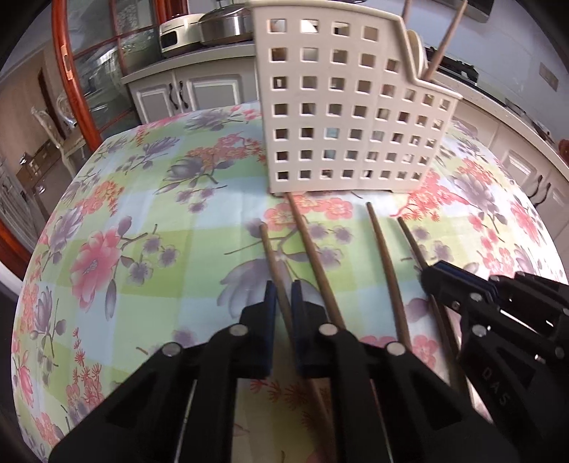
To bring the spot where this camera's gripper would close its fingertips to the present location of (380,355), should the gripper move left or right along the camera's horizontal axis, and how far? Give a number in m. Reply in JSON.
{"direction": "right", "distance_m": 0.036}

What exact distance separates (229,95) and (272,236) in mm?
707

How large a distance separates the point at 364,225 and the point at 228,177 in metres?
0.131

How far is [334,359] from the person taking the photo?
0.062 metres

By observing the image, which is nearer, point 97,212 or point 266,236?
point 266,236

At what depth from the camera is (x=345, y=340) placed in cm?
6.9

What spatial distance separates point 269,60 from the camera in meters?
0.091

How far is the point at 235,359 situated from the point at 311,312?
0.127ft

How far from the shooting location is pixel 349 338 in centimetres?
7.0

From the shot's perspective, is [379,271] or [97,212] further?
[97,212]

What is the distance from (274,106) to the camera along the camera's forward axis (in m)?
0.116

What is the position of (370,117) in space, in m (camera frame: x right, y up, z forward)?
(0.057, 0.076, 0.121)

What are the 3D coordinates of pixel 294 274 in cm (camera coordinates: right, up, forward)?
(0.7, -2.6, 14.0)

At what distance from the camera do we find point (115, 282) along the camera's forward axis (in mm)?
135

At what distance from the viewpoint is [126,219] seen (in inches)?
6.88

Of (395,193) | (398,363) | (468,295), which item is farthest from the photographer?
(395,193)

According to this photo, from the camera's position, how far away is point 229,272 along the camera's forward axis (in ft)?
0.464

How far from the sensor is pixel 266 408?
90mm

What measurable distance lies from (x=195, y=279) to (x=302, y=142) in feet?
0.383

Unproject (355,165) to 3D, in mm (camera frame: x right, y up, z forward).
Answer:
(54, 53, 155)

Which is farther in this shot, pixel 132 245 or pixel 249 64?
pixel 249 64

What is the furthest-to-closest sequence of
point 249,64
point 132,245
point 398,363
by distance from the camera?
point 249,64 → point 132,245 → point 398,363

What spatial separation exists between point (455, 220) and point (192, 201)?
24.8 cm

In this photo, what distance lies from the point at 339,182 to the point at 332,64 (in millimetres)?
94

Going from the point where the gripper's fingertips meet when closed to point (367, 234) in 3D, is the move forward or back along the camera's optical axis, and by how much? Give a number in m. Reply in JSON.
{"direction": "forward", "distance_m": 0.026}

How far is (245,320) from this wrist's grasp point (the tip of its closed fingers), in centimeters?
4.7

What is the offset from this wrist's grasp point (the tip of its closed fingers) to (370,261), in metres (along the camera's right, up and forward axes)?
(0.061, 0.016, 0.013)
